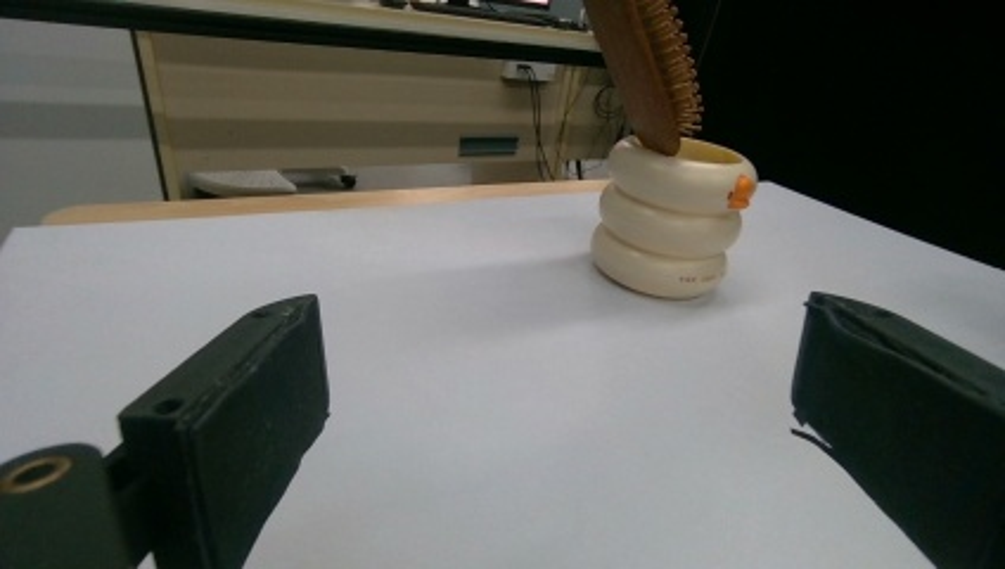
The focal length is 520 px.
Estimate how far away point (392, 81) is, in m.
1.426
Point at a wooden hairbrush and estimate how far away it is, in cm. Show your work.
Position in the image: (636, 27)
Edge pixels: (615, 83), (689, 58)
Size in the image = √((689 − 615)² + (83 − 58)²) = 78 px
Actual size ≈ 4.5 cm
Depth = focal length × actual size ÷ size in the image = 520 × 4.5 ÷ 78 = 30.0 cm
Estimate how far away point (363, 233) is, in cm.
40.6
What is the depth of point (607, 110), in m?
1.810
